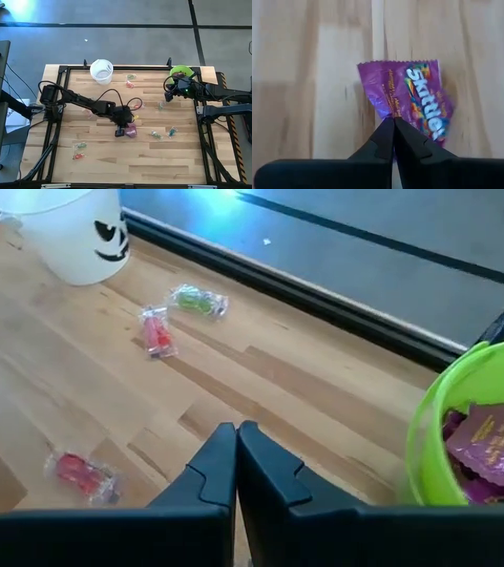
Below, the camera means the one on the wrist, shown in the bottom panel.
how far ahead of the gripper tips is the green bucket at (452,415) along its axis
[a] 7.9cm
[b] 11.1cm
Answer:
b
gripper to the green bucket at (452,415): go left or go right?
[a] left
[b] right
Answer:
b
